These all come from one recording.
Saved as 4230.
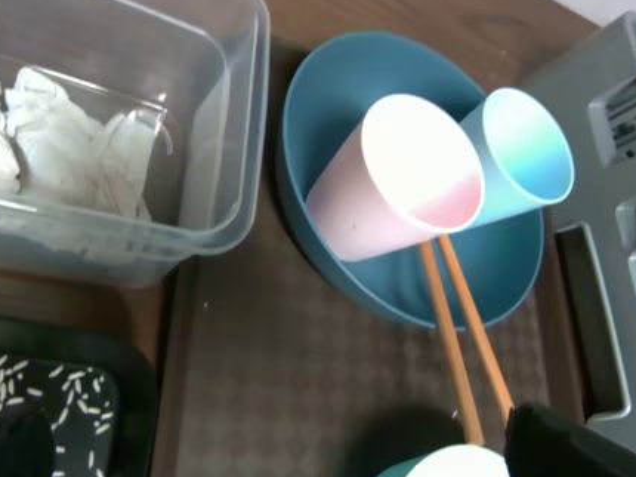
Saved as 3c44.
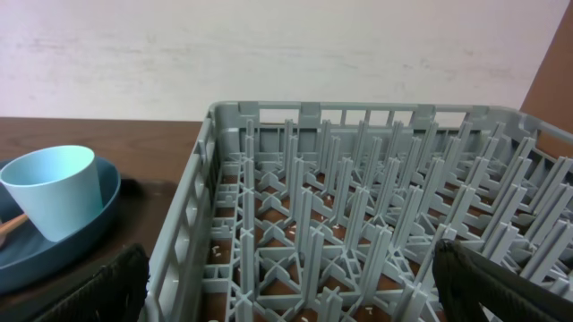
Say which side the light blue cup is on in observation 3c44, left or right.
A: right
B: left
B
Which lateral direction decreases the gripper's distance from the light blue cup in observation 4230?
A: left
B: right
B
